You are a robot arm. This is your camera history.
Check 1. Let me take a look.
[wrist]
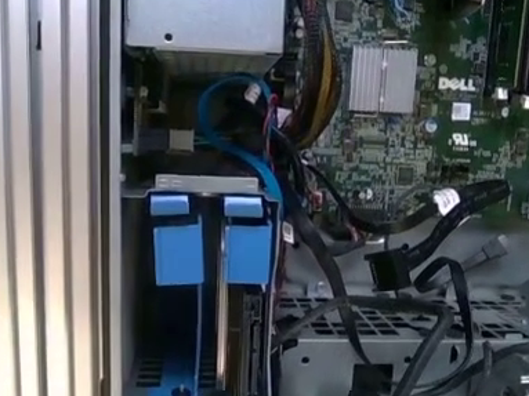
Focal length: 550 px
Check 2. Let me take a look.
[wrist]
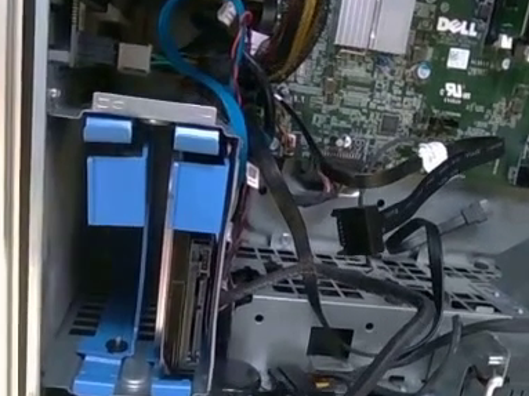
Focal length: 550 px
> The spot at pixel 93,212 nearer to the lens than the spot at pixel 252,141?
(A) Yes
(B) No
A
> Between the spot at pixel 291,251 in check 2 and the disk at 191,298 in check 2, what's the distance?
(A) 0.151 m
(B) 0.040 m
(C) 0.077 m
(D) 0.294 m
A
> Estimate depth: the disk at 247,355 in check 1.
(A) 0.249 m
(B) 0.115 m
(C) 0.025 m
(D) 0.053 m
A
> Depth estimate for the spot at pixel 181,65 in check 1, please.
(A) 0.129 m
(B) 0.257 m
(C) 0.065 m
B
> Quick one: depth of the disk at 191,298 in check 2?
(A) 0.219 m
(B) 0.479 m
A
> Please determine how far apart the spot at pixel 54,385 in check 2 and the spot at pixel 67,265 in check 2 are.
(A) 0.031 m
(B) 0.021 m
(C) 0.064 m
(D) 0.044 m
C
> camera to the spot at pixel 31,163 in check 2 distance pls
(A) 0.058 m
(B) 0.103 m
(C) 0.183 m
C
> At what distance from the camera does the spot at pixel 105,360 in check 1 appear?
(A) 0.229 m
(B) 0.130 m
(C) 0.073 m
A
